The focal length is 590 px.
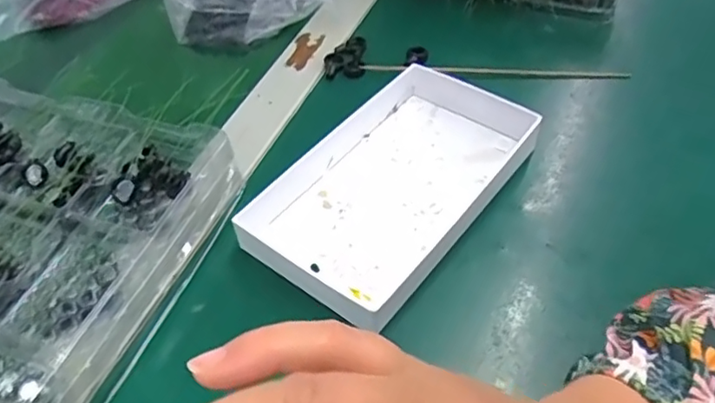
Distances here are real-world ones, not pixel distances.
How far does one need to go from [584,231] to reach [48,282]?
296 mm

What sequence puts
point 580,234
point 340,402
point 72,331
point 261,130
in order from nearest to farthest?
point 340,402, point 72,331, point 580,234, point 261,130

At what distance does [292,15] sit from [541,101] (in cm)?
21.5

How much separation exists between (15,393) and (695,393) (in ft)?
0.924

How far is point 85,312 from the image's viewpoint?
0.984 feet

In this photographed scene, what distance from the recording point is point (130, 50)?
56.2 centimetres

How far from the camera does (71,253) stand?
327mm

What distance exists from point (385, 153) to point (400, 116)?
0.046 meters

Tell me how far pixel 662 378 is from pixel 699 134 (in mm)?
276

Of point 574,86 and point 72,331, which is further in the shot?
point 574,86

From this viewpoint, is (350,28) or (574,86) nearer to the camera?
(574,86)

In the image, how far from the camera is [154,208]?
34.2 cm

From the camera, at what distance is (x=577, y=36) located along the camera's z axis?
495mm

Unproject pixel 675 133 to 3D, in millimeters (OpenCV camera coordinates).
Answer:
(215, -46, 403)

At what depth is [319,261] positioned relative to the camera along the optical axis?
0.332 meters

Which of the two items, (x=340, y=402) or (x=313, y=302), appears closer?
(x=340, y=402)

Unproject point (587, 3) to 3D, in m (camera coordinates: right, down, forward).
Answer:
(0.189, -0.162, 0.489)

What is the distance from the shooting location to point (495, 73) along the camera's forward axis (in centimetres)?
43.7

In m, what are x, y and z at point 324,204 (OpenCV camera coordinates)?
(-0.020, 0.002, 0.365)

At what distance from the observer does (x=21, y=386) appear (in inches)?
10.98

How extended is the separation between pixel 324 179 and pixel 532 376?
16.8 centimetres

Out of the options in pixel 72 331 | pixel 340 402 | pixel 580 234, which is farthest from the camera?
pixel 580 234

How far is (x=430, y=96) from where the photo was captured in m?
0.421
